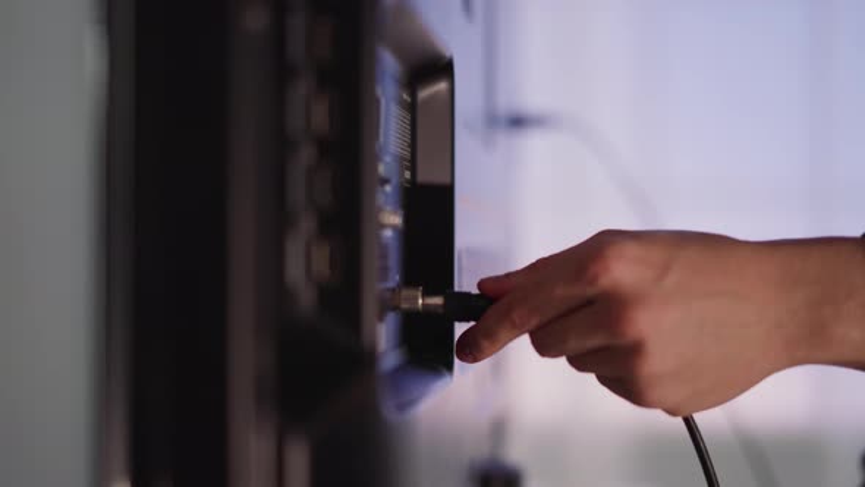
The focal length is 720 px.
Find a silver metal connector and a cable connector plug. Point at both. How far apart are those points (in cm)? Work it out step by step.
Silver metal connector: at (414, 301), depth ≈ 27.4 cm
Cable connector plug: at (440, 302), depth ≈ 27.4 cm
Offset across the image ≈ 1.0 cm
Depth offset = 27.4 - 27.4 = 0.0 cm
Straight-line distance = sqrt(offset across the image^2 + depth offset^2) = sqrt(1.0^2 + 0.0^2) = 1.0 cm
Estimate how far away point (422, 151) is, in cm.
30.5
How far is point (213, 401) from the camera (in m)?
0.20
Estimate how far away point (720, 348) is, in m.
0.27
